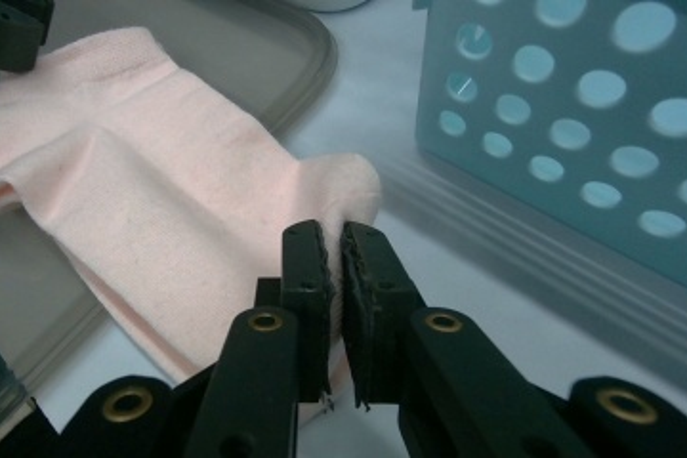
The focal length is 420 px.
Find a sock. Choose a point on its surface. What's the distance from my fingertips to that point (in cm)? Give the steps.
Where the fingertips would meet: at (327, 260), depth: about 11.2 cm
Sock: at (149, 180), depth: about 13.8 cm
Ahead = object depth - fingertip depth = 13.8 - 11.2 = 2.6 cm
Right of the fingertips: about -5.7 cm
Down from the fingertips: about -2.5 cm
Straight-line distance = sqrt(ahead^2 + right^2 + down^2) = sqrt(2.6^2 + (-5.7)^2 + (-2.5)^2) = 6.7 cm
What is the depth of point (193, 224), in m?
0.127
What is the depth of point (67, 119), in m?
0.160
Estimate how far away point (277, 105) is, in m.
0.169
